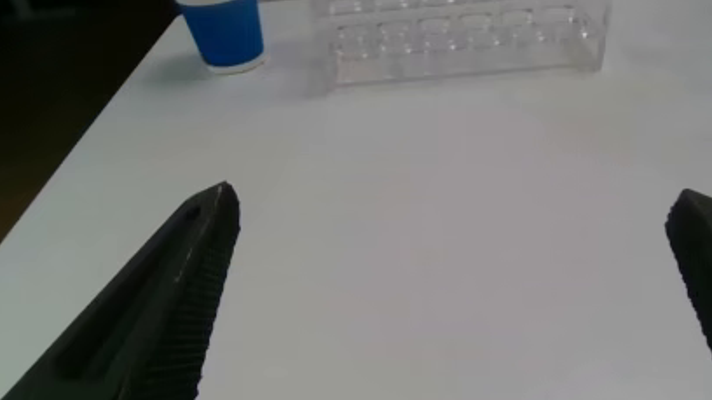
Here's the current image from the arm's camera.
[request] Guess how far pixel (634, 215) is from the lens. Report lengths in centimetres. Use a full sentence.
[reply] The range from the camera to pixel (634, 215) is 32.2 centimeters.
[request] Where along the depth axis is pixel (201, 308), counting from the camera? Report lengths in centimetres. Use a full sentence.
[reply] Pixel (201, 308) lies at roughly 10.0 centimeters from the camera.
[request] Camera-to-pixel (576, 329) range? Report lengths in centimetres. Use a full sentence.
[reply] The depth of pixel (576, 329) is 26.6 centimeters.
[request] From where this photo was taken, how far away is pixel (332, 168)? Report lengths in centimetres. Use a full sentence.
[reply] In camera coordinates, pixel (332, 168) has a depth of 40.2 centimeters.
[request] Does pixel (248, 332) appear closer to the camera than pixel (196, 142) in this picture? True or false?
[reply] true
[request] Is the separation between pixel (351, 180) and the camera under 20 centimeters? True or false?
[reply] false
